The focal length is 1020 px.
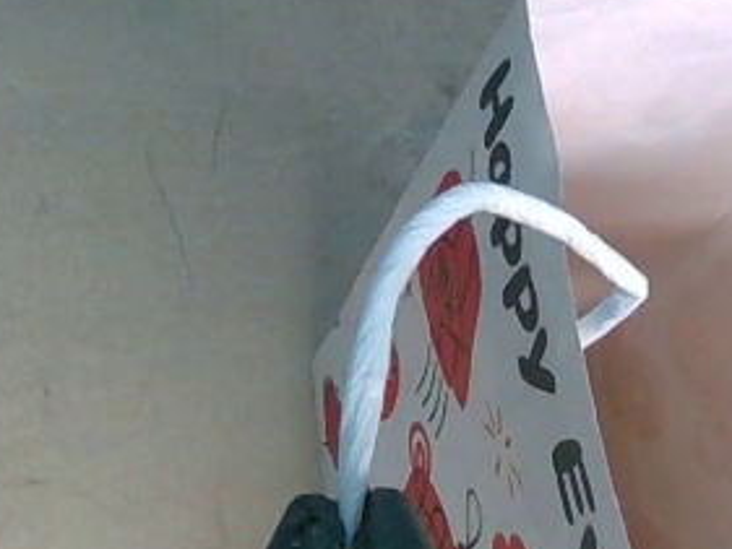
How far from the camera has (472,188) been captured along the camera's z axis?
0.127 metres

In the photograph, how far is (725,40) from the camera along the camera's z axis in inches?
8.70

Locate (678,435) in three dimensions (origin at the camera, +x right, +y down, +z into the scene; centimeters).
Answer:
(10.2, 5.2, 33.8)

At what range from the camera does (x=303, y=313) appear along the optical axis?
43.8 cm

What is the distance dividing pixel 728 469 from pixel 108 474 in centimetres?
22.4

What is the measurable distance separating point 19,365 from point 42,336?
0.047 ft

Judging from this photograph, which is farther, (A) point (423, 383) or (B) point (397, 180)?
(B) point (397, 180)

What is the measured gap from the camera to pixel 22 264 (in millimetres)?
415

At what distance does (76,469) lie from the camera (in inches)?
15.49

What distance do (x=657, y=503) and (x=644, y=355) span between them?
0.164 ft

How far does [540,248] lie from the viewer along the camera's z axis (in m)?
0.180

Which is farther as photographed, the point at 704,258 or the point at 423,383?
the point at 704,258

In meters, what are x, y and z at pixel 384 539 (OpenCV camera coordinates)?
(0.001, 0.021, 0.082)

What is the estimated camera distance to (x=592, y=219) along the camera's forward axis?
0.297 m

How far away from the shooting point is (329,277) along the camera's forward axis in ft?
1.468

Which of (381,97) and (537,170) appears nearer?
(537,170)

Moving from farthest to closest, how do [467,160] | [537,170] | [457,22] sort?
[457,22]
[467,160]
[537,170]

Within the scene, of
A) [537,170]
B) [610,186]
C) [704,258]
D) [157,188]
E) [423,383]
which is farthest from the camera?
[157,188]

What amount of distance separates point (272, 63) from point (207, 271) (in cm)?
11.1

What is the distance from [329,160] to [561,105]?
244 mm

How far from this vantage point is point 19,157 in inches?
16.96

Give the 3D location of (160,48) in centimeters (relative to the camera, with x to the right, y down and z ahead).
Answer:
(-9.6, -10.6, 46.6)

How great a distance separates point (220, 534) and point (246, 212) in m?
0.137
